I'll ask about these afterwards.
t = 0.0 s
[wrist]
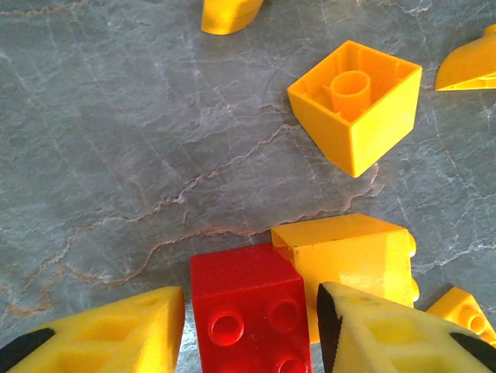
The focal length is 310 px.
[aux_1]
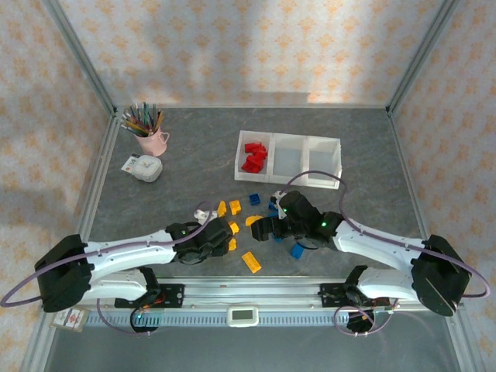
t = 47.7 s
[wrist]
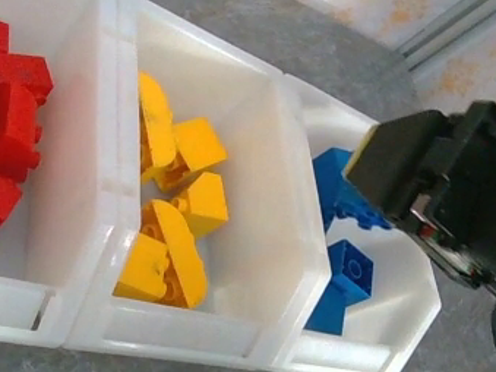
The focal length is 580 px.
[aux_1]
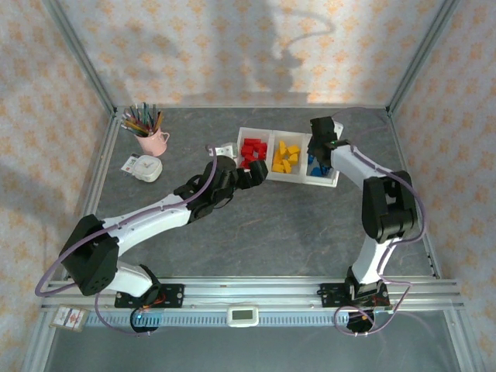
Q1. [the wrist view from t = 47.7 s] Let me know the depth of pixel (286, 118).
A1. 0.359 m or so.

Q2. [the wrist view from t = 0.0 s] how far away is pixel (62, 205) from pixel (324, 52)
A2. Around 0.115 m.

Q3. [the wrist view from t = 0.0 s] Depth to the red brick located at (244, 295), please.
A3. 0.082 m from the camera.

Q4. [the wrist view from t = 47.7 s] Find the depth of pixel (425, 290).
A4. Its depth is about 0.385 m.

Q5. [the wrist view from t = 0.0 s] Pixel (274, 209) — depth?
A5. 0.122 m from the camera.

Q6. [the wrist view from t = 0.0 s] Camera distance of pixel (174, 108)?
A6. Close to 0.112 m.

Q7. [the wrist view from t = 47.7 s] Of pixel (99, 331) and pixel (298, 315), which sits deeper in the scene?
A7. Pixel (298, 315) is farther.

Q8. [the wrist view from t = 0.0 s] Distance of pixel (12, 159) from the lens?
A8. 0.104 m, roughly.

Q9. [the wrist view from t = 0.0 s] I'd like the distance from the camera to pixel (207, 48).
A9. Estimated at 0.113 m.

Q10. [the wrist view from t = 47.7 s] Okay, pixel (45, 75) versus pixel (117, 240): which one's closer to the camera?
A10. Pixel (117, 240) is in front.

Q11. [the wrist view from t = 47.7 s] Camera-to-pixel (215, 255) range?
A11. About 0.365 m from the camera.

